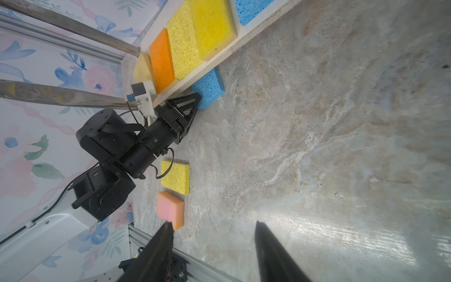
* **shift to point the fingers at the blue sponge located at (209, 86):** left: 0.006 m, up: 0.030 m
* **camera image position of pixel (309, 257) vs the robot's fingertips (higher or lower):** lower
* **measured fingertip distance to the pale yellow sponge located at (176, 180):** 0.374 m
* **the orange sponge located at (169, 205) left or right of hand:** left
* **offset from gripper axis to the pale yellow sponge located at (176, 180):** left: 0.102 m, down: 0.208 m
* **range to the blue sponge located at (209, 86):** 0.357 m
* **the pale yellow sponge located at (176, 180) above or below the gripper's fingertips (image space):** above
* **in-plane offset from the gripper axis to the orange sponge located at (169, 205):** left: 0.119 m, down: 0.264 m
